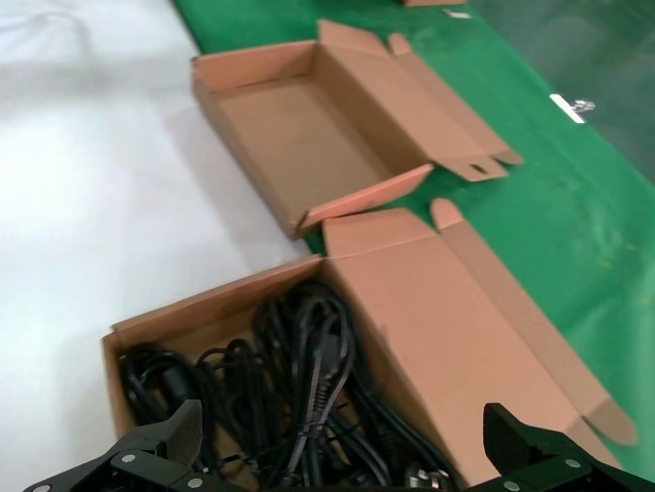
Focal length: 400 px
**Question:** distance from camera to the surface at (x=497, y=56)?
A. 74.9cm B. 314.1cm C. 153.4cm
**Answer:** A. 74.9cm

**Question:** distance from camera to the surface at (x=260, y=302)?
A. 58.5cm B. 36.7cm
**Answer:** B. 36.7cm

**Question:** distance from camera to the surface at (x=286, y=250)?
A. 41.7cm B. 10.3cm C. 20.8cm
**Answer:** A. 41.7cm

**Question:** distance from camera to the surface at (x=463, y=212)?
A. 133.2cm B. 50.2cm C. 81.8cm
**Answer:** B. 50.2cm

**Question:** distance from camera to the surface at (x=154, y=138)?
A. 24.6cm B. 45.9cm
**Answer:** B. 45.9cm

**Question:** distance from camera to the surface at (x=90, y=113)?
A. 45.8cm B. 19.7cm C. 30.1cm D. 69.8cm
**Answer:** A. 45.8cm

